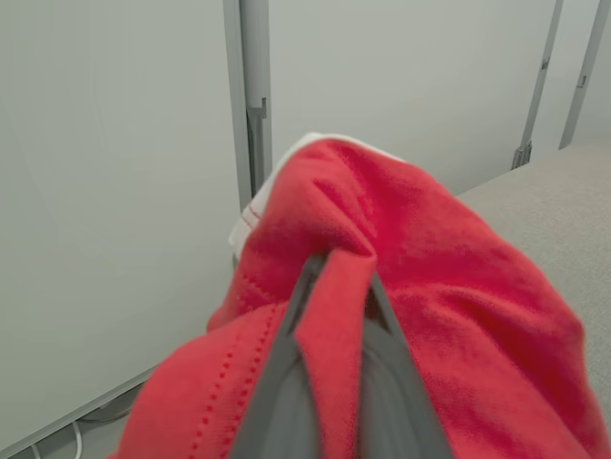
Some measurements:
Estimate the distance between the camera and the spot at pixel column 404, row 194. [inches]
About 3.9 in

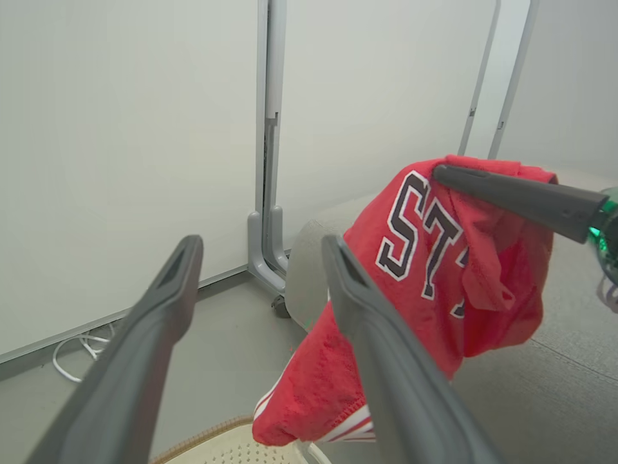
Estimate the distance between the camera and the spot at pixel column 374, row 131. [inches]
About 41.3 in

